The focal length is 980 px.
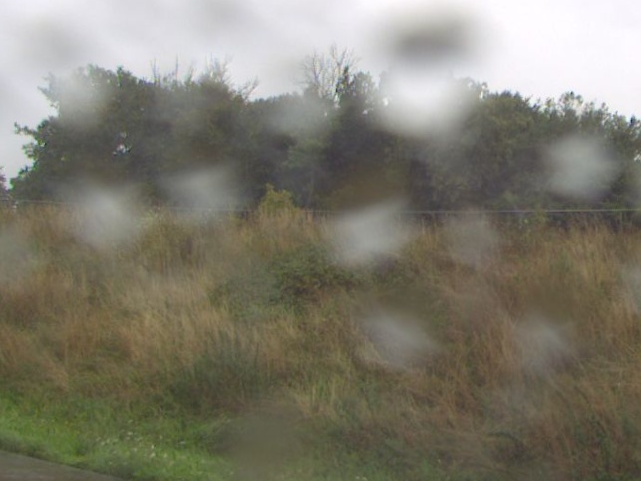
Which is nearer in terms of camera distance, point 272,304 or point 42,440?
point 42,440

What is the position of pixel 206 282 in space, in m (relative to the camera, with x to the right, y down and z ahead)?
(-2.27, 0.85, 20.45)

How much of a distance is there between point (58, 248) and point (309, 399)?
12.4 meters

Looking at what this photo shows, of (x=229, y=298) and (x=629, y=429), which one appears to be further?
(x=229, y=298)

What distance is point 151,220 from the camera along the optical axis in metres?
25.0

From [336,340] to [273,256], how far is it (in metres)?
4.01

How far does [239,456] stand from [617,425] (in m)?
5.38

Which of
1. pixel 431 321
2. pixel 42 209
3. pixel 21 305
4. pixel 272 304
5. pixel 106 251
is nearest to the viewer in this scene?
pixel 431 321

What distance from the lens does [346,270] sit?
63.6 feet

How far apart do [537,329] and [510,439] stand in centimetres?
186

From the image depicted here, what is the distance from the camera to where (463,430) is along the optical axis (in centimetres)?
1370

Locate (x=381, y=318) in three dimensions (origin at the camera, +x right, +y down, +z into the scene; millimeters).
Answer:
(1112, 1346, 17659)

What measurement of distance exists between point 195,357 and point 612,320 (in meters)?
7.61

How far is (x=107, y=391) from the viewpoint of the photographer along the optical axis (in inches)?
702

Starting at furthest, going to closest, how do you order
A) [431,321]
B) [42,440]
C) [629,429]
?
[431,321], [42,440], [629,429]

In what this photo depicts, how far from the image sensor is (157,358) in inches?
704

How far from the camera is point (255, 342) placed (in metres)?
17.2

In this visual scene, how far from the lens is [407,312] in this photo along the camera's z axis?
58.5ft

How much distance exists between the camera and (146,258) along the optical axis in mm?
23140

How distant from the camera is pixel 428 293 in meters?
18.5

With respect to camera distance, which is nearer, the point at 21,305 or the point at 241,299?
the point at 241,299

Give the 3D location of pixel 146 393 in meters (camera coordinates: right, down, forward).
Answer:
(-2.99, 2.56, 17.34)

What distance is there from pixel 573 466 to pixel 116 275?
12523mm
